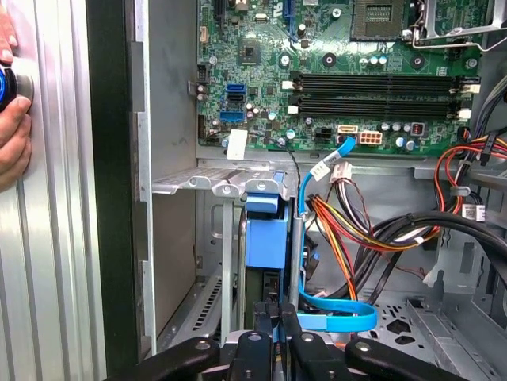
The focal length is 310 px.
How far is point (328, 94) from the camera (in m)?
0.280
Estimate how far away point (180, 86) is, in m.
0.261
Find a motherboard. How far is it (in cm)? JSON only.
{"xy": [306, 75], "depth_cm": 27.6}
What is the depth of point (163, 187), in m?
0.170
